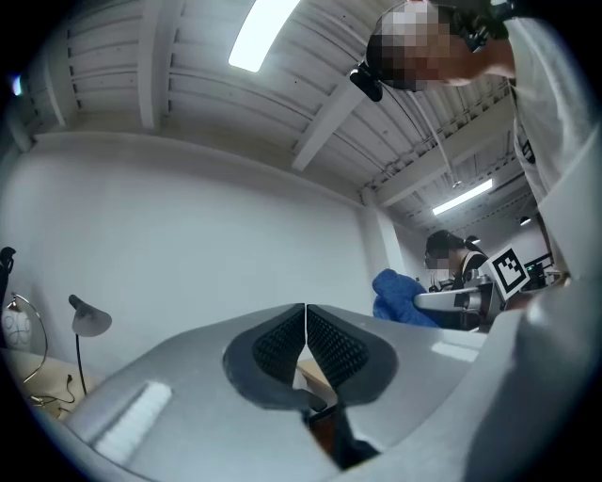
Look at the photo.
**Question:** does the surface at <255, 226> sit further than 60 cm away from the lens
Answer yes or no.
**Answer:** yes

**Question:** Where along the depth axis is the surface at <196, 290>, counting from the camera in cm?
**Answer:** approx. 88 cm

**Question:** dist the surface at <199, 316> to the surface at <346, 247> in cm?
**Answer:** approx. 178 cm

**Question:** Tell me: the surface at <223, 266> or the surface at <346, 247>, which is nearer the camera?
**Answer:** the surface at <223, 266>

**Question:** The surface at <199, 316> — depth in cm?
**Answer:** approx. 83 cm

